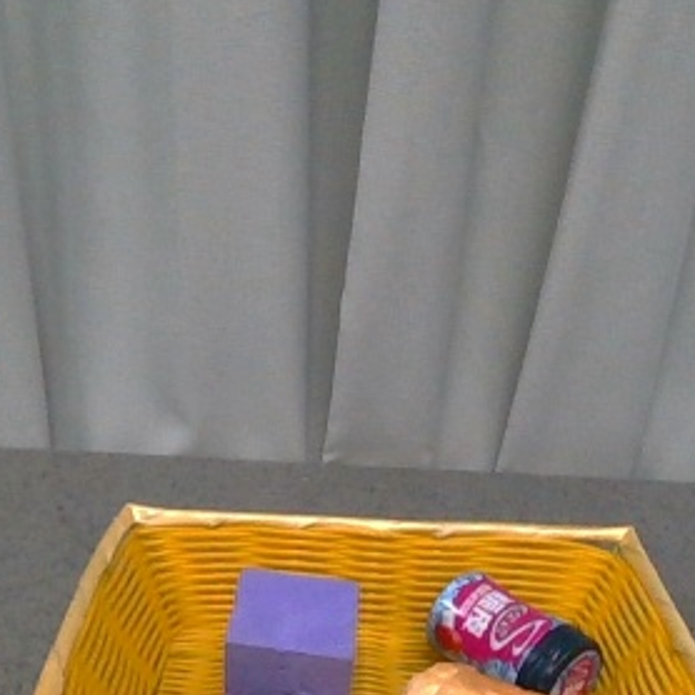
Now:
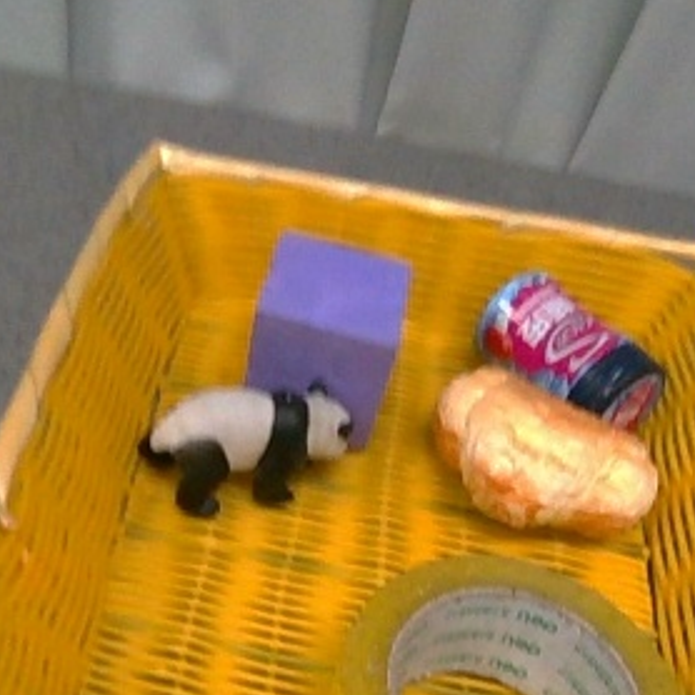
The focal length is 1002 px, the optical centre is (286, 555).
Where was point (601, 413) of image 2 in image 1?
[547, 692]
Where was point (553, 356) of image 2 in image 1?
[498, 644]
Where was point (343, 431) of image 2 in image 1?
out of view
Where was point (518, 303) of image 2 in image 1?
[460, 601]
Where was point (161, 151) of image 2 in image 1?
[133, 509]
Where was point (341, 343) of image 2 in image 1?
[303, 661]
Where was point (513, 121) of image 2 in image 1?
[440, 437]
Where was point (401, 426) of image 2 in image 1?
out of view
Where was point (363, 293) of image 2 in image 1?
[318, 614]
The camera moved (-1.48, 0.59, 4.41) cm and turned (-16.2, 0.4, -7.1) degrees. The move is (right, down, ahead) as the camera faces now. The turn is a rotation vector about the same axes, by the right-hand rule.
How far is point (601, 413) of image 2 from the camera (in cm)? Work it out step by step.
In image 1: (547, 692)
Lens distortion: small
Without the rotation = (547, 692) rotated by (16.2, -0.4, 7.1) degrees = (538, 438)
Shift in x = 538 − 601 = -63 px
Pixels from centre = 538 − 286 = 252 px
Depth = (focal length × move right − pixels from centre × move ahead) / shift = (1002 × (-1.48) − 252 × 4.41) / (-63) = (-1482.96 − 1111.32) / (-63) = -2594.28 / (-63) = 41.2 cm
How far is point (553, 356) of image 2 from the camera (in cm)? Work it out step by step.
In image 1: (498, 644)
Lens distortion: small
Without the rotation = (498, 644) rotated by (16.2, -0.4, 7.1) degrees = (498, 384)
Shift in x = 498 − 553 = -55 px
Pixels from centre = 498 − 286 = 212 px
Depth = (focal length × move right − pixels from centre × move ahead) / shift = (1002 × (-1.48) − 212 × 4.41) / (-55) = (-1482.96 − 934.92) / (-55) = -2417.88 / (-55) = 44.0 cm
